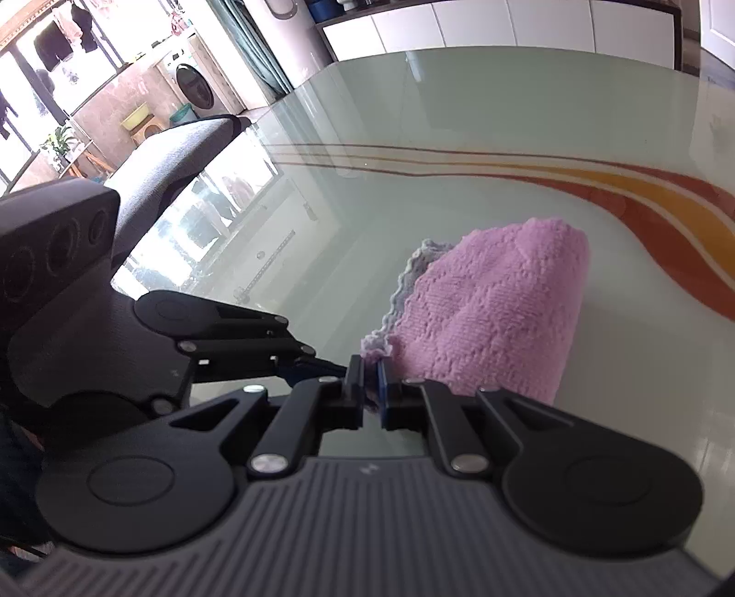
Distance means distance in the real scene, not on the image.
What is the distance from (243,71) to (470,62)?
2380 millimetres

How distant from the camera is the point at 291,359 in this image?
0.567ft

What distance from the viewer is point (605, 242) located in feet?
0.663

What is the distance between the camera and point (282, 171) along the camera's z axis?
421 millimetres

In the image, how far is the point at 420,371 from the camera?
14.3 cm

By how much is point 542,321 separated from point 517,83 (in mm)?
387

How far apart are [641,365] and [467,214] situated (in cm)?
17.4

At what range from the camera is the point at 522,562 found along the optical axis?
33mm

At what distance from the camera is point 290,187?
0.387 meters

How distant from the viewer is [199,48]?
2.041 metres

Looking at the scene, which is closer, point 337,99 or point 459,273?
point 459,273

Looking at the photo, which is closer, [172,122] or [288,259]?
[288,259]

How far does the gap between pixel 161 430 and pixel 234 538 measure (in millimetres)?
33

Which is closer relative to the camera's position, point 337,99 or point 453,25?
point 337,99

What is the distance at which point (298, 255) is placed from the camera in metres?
0.309

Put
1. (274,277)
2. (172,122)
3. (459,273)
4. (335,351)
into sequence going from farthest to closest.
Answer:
1. (172,122)
2. (274,277)
3. (335,351)
4. (459,273)

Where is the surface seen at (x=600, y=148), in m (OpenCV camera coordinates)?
(0.216, -0.131, 0.251)

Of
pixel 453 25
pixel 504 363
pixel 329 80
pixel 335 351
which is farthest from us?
pixel 453 25

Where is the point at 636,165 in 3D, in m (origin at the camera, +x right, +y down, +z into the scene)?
(0.239, -0.110, 0.225)

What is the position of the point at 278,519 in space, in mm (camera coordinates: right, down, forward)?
(-15, 37, 44)

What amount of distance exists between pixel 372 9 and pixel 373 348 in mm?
2081

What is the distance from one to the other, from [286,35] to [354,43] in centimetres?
49.0

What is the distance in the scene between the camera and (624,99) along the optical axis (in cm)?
27.8
